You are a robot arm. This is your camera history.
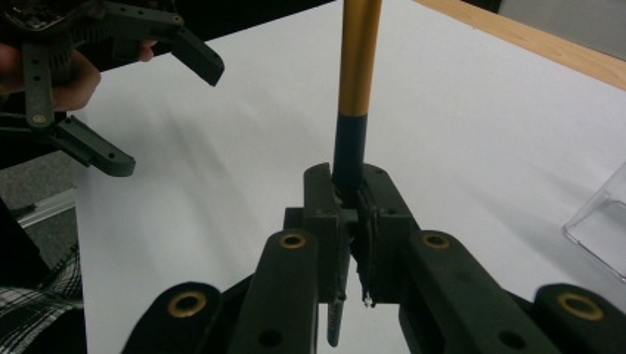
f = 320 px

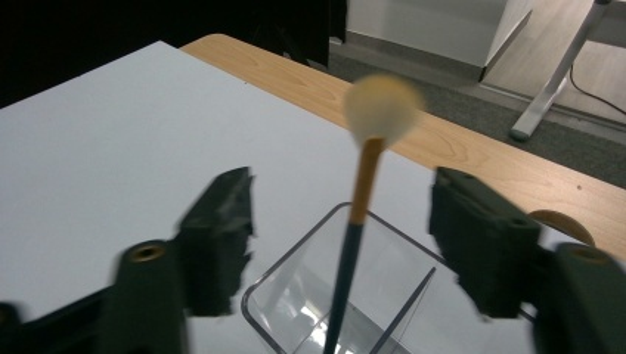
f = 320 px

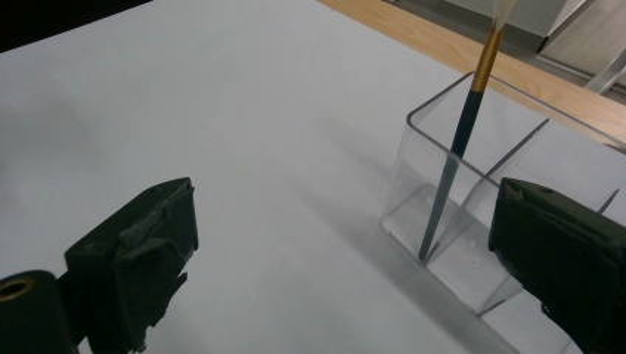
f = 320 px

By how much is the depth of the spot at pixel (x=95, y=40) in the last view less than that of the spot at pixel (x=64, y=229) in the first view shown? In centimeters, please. 65.7 centimetres
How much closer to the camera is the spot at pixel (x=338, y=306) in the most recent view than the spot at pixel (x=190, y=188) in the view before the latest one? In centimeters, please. 8.2 centimetres
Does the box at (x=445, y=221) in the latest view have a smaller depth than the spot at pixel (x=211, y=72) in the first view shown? yep
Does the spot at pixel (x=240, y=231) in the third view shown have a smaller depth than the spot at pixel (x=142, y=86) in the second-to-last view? yep
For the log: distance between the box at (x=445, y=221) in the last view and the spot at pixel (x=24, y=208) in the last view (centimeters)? ~30.5 centimetres
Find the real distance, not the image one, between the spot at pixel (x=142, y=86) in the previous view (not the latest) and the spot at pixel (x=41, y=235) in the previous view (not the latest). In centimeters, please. ~21.2 centimetres
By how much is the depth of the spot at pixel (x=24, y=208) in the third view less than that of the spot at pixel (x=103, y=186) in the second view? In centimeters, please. 3.9 centimetres
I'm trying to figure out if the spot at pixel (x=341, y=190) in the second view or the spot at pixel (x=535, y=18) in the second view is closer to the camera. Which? the spot at pixel (x=341, y=190) in the second view
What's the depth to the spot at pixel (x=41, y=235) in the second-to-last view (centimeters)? ~25.6 centimetres
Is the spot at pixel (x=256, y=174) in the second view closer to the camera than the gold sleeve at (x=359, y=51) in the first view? nope
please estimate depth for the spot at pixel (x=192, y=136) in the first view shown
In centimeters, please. ~32.1 centimetres
